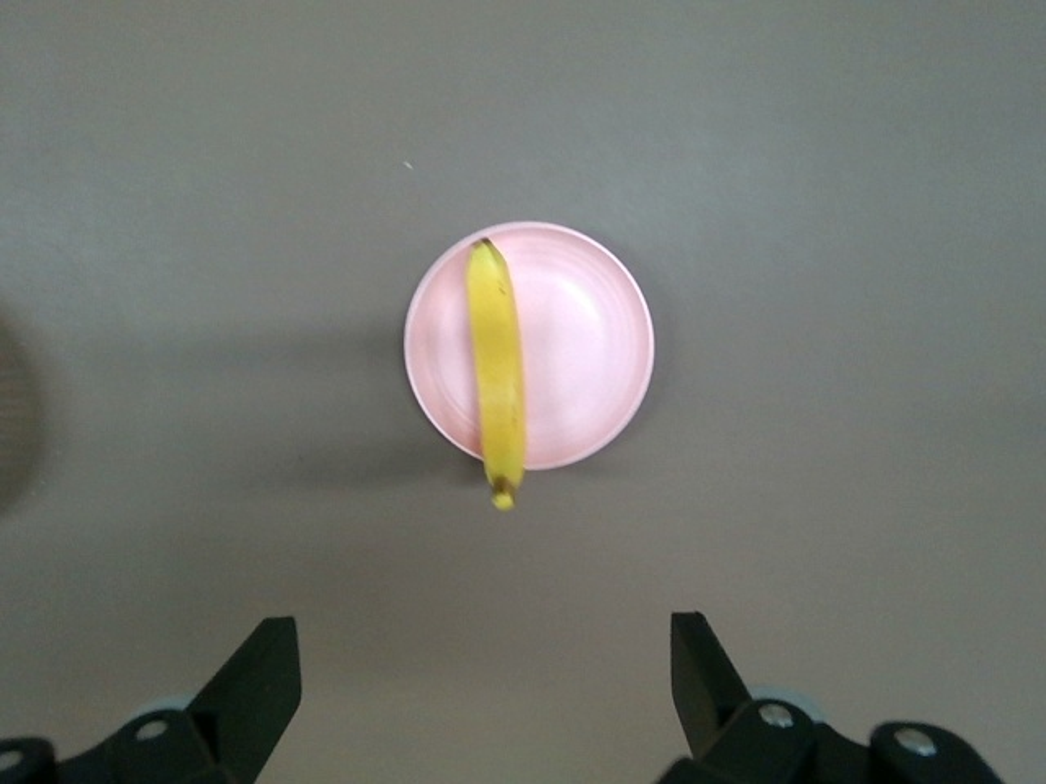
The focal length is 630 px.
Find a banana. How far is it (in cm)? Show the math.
Pixel: (497, 379)
Edges: (486, 240), (512, 507)
Size in the image = sqrt((512 - 486)^2 + (507 - 240)^2) = 268 px
True size ≈ 20.4 cm
Depth = focal length * true size / size in the image = 630 * 20.4 / 268 = 48.0 cm
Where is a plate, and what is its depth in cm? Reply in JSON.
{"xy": [579, 343], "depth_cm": 51.1}
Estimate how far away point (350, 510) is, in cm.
55.3
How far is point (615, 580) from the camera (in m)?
0.564
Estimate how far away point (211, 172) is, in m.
0.498
